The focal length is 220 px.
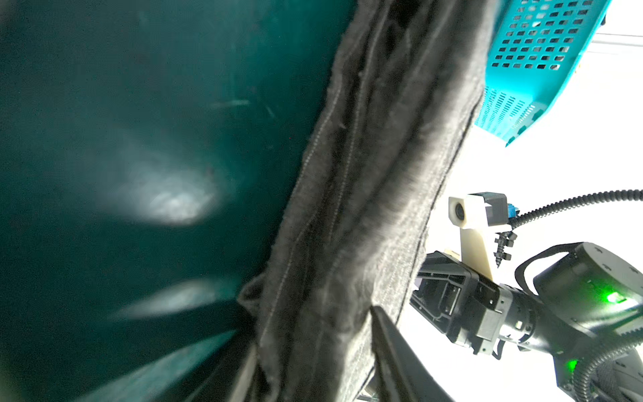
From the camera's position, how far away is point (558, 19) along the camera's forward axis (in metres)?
0.294

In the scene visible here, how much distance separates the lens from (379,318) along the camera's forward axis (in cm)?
7.4

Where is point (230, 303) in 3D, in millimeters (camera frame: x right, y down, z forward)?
(-28, 32, 72)

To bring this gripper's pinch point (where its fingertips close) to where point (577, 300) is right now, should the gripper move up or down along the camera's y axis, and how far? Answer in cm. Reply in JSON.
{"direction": "down", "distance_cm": 4.1}

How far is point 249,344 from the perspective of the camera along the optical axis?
68 millimetres

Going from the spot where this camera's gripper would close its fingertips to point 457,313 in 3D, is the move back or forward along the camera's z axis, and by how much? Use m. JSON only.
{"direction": "forward", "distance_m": 0.140}

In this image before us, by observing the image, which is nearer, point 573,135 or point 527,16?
point 527,16

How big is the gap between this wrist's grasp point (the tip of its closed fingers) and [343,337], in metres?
0.029

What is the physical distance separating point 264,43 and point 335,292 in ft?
0.205

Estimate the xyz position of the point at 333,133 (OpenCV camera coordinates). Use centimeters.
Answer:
(0.4, -1.8, 6.8)

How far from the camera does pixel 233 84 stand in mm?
45

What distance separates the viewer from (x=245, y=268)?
7.2cm

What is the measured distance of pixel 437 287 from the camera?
9.75 inches

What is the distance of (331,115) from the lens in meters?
0.065

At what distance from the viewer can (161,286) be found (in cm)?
5.1

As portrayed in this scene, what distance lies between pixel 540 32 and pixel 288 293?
1.502 feet

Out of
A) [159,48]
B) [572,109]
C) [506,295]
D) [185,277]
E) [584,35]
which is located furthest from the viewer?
[572,109]

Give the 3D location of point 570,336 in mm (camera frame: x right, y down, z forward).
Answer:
(248, 129, 221)

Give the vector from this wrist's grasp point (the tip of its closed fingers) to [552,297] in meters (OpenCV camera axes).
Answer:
(0.234, 0.044, 0.130)

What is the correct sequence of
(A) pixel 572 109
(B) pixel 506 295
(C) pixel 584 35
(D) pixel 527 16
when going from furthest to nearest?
(A) pixel 572 109, (D) pixel 527 16, (C) pixel 584 35, (B) pixel 506 295

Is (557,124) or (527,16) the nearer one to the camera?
(527,16)

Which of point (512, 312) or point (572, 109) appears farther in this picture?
point (572, 109)

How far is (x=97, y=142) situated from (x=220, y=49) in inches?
0.94

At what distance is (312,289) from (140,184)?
52 millimetres

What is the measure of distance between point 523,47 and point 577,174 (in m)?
0.393

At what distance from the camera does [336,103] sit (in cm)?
6.4

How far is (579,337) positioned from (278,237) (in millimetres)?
326
